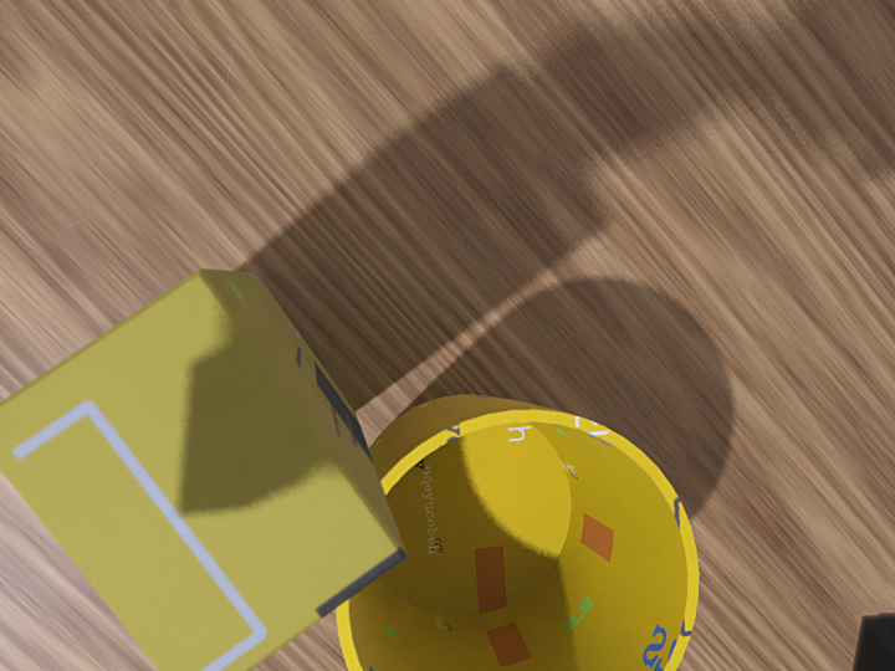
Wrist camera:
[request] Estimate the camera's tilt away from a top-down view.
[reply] approximately 10°
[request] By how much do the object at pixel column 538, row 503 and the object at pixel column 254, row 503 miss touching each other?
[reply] approximately 0.004 meters
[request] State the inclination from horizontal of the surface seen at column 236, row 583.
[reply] approximately 0°
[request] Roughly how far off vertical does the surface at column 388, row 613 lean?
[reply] approximately 6°
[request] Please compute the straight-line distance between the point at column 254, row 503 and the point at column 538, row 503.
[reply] approximately 0.201 meters
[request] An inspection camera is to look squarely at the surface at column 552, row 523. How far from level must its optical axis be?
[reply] approximately 90°
